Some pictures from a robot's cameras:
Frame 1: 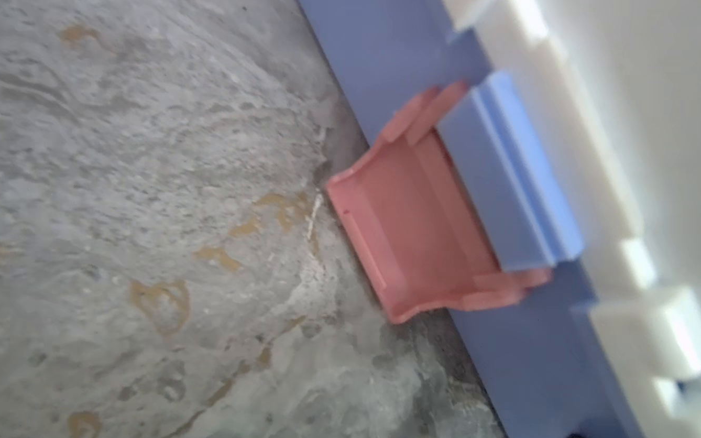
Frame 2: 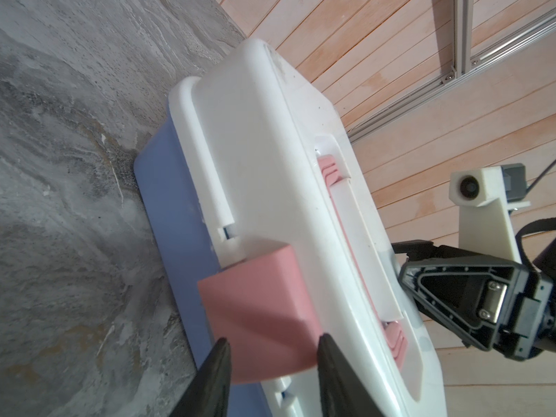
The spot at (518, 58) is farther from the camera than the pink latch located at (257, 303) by 543 millimeters.
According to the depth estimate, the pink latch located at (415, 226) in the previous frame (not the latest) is 95 millimeters from the camera.
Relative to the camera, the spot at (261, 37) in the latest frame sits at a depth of 519 millimeters.
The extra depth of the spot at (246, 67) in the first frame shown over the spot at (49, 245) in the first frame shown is 24 millimeters.
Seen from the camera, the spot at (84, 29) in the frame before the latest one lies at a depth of 116 millimeters.
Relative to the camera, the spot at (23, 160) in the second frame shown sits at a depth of 129 millimeters.
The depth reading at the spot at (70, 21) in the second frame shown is 182 millimeters.
